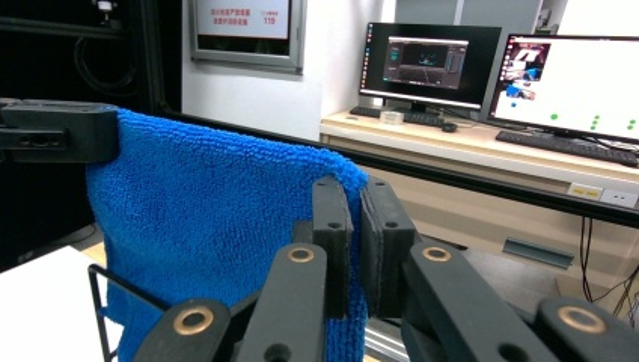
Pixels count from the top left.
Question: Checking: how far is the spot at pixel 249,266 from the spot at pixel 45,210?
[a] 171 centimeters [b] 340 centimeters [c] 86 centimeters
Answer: [a]

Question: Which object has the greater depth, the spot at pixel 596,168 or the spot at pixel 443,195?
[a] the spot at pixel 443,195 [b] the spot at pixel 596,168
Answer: [a]

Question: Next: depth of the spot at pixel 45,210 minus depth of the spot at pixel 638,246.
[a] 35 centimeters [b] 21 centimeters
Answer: [a]

